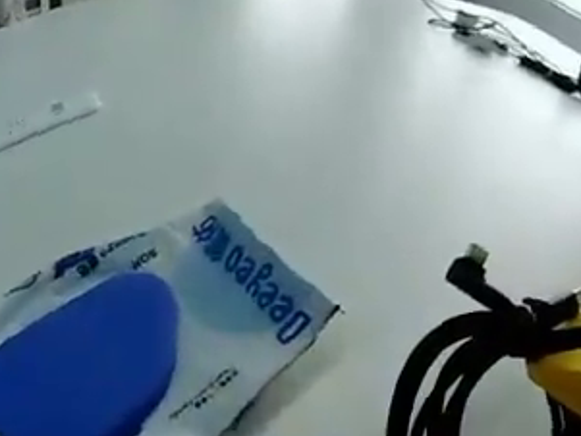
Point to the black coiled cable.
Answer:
(475, 392)

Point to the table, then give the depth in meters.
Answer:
[311, 112], 0.351 meters

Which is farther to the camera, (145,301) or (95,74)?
(95,74)

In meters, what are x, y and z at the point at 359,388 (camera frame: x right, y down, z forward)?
(0.030, 0.075, 0.168)

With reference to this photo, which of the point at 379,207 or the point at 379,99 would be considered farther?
the point at 379,99

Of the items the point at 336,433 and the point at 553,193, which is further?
the point at 553,193

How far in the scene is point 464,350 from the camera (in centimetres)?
12.7

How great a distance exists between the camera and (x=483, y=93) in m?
0.480

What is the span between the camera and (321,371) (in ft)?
0.568

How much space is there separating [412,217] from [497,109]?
289 mm

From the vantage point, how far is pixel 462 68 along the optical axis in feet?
1.782

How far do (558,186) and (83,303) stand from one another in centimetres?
40.0

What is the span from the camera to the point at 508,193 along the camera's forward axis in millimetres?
307

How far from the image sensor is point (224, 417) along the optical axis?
0.448 ft

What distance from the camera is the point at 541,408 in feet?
0.538

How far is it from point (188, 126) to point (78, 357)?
8.14 inches

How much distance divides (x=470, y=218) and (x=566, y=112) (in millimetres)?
439

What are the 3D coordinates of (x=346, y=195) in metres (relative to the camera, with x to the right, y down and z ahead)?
(0.036, -0.015, 0.270)

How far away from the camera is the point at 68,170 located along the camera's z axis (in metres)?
0.266
